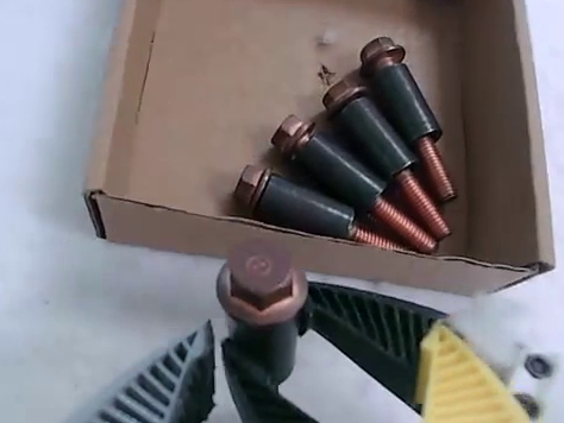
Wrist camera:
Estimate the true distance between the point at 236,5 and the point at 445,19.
11.0 centimeters
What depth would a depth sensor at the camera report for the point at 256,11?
27.6 centimeters
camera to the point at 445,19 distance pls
29.5 centimeters
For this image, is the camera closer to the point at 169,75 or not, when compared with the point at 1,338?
No
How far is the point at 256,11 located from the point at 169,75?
6.1 centimeters
